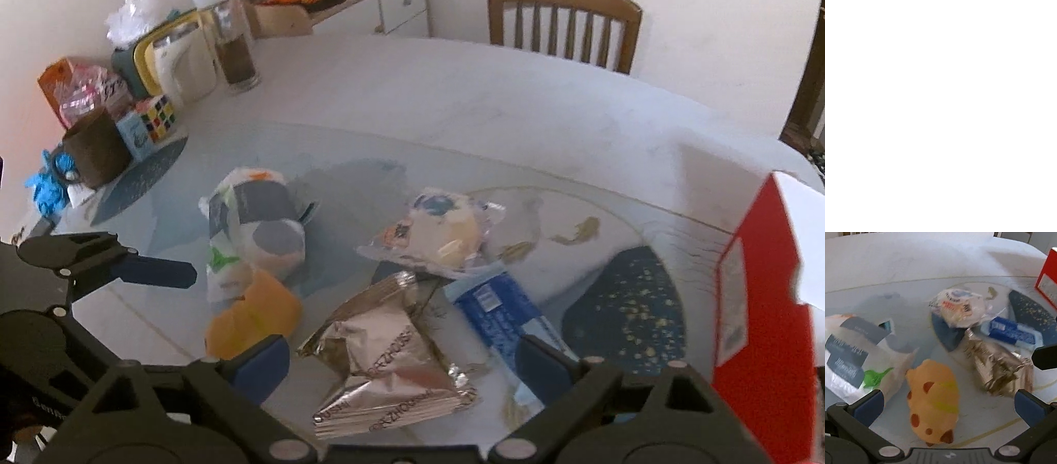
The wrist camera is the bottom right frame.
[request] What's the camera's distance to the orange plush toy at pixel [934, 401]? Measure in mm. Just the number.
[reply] 171
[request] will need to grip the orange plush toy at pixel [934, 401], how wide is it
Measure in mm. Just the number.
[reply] 46
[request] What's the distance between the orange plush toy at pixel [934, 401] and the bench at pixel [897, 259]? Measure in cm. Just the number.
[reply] 36.4
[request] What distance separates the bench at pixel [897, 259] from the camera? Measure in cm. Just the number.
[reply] 42.3
